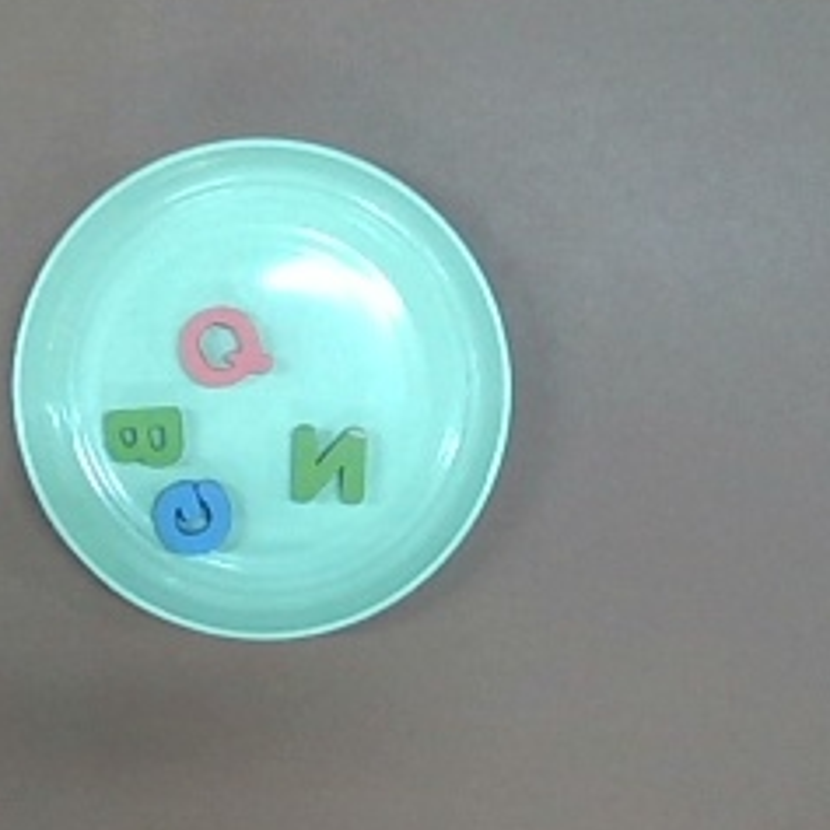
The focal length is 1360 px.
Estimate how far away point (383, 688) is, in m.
0.582
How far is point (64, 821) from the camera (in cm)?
59.5
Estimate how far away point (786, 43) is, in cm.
53.3
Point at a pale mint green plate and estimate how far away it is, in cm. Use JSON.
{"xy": [390, 281], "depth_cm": 54.8}
